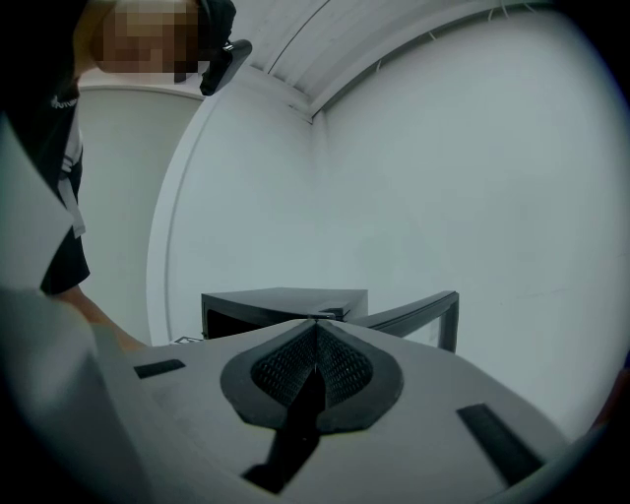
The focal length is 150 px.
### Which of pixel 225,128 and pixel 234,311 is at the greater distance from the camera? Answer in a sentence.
Of pixel 225,128 and pixel 234,311, the one farther from the camera is pixel 225,128.

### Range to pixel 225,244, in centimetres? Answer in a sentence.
Judging by eye, pixel 225,244 is 71.3 cm from the camera.

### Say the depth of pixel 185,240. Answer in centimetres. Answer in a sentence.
The depth of pixel 185,240 is 59.0 cm.

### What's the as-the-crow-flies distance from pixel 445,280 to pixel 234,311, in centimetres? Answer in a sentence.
As the crow flies, pixel 445,280 to pixel 234,311 is 78.2 cm.

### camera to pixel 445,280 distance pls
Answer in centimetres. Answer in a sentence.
From the viewpoint of this photo, pixel 445,280 is 53.8 cm away.

